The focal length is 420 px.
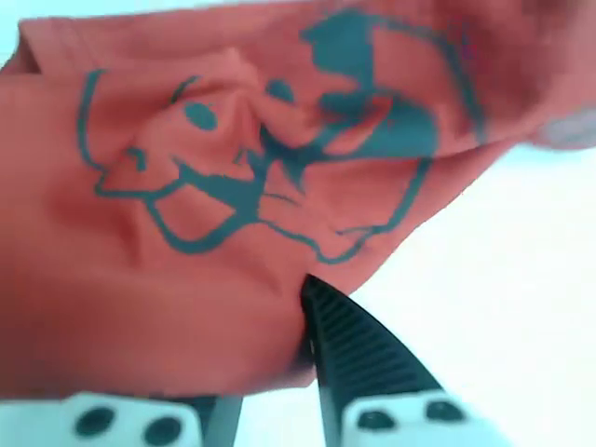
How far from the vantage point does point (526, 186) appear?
0.570 feet

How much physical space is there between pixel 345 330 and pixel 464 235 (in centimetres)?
9.3

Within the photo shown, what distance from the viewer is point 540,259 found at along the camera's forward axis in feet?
0.58

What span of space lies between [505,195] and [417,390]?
0.389 feet

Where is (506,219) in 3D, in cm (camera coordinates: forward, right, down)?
(17.6, 8.2, -0.2)

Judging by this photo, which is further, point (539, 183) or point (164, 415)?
point (539, 183)

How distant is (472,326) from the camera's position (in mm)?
182

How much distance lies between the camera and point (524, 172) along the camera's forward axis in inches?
6.82

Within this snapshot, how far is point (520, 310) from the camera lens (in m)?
0.18

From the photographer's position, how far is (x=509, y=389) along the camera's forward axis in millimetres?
185

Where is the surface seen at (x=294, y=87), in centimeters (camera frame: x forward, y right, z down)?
(16.7, -0.5, -5.4)

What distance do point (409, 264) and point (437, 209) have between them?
2.6 cm

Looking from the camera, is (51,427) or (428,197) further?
(428,197)

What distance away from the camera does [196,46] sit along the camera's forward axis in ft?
0.54

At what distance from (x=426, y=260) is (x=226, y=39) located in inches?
4.78

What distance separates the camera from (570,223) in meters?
0.17

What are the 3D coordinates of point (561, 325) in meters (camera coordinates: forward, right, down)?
(0.181, 0.108, 0.044)

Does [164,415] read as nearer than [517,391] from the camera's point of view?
Yes

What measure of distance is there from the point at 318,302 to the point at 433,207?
0.247 feet

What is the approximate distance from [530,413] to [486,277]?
0.07 meters

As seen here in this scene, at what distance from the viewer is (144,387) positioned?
8.7cm
